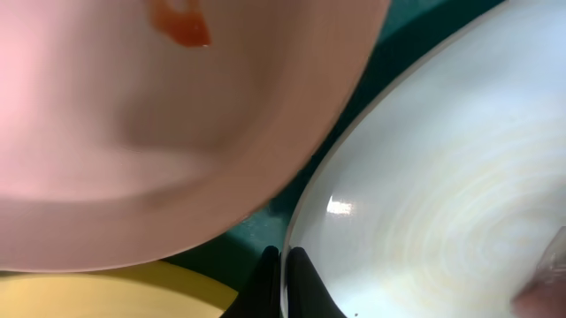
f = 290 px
> What's the distance between the pale blue plate at pixel 424,194 and the surface at 530,94?
44 millimetres.
> what is distance between the surface at 172,275 and the surface at 424,20
114 millimetres.
> The pale blue plate at pixel 424,194 is how far from the camera?
102 millimetres.
> Does the camera see the surface at 424,20 from a shorter distance than the surface at 172,275? True or false?
True.
> Work out how far the surface at 3,99 is from the camera's viewpoint.
84 millimetres.
> the surface at 35,172 vs the surface at 447,261, which is further away
The surface at 447,261.
